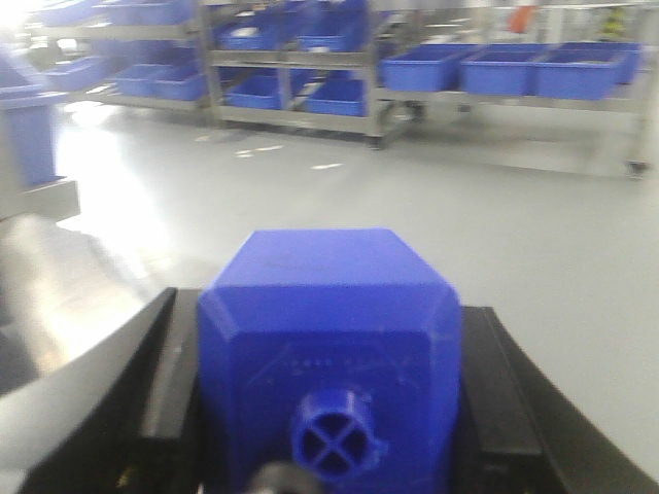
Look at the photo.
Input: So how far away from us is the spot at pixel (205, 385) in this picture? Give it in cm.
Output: 8.7 cm
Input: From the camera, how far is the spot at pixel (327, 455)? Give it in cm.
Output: 7.8 cm
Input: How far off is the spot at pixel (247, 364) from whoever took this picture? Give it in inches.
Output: 3.1 in
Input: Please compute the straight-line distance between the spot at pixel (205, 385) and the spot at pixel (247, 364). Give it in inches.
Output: 0.5 in
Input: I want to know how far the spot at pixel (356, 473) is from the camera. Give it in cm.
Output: 8.0 cm
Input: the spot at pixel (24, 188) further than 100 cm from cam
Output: no
